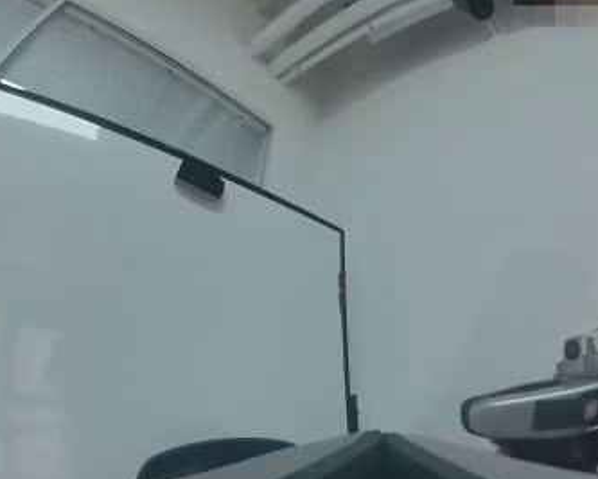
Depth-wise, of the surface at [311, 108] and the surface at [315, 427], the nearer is the surface at [315, 427].
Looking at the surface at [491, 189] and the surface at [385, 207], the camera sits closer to the surface at [491, 189].
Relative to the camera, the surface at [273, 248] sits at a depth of 0.78 m.
